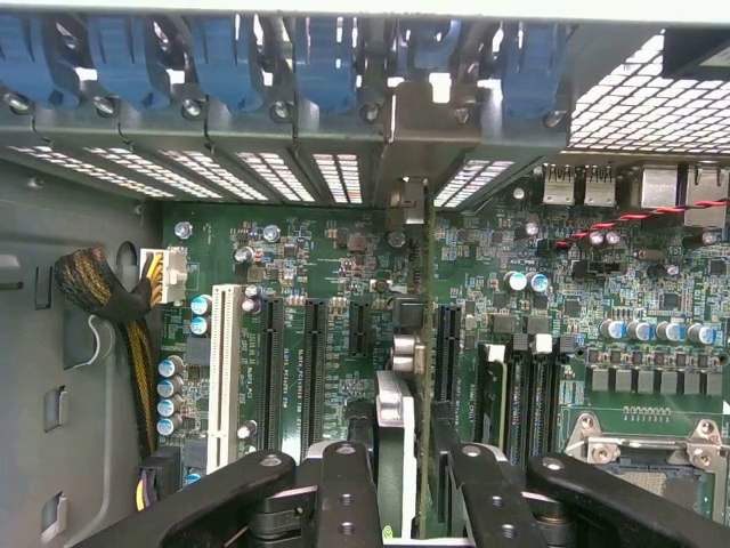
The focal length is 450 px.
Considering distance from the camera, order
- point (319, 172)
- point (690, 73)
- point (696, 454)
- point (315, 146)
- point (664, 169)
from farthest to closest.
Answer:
point (696, 454) → point (664, 169) → point (319, 172) → point (315, 146) → point (690, 73)

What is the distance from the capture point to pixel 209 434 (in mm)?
200

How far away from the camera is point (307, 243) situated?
0.210 m

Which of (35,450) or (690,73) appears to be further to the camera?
(35,450)

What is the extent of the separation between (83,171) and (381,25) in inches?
4.39

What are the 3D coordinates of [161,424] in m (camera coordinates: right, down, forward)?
(-0.093, 0.066, 0.205)

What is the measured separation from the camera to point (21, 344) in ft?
0.452

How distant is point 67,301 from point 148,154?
73mm

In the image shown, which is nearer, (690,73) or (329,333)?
(690,73)

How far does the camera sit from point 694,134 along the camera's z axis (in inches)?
5.87

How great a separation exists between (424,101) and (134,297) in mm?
120

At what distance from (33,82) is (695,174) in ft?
0.718

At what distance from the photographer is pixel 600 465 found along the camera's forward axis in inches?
8.13

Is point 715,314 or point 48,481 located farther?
point 715,314

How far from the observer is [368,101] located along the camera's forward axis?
10.0 centimetres

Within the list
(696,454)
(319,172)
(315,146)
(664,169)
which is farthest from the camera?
(696,454)

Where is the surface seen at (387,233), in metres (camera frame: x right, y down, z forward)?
(0.011, -0.022, 0.209)

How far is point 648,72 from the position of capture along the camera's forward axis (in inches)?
4.21

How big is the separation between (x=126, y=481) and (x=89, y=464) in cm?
3.1

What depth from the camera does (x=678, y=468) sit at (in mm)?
206

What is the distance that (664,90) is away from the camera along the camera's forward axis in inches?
4.61

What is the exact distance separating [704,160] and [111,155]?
211mm

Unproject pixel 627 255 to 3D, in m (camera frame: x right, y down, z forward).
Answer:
(0.123, -0.011, 0.207)
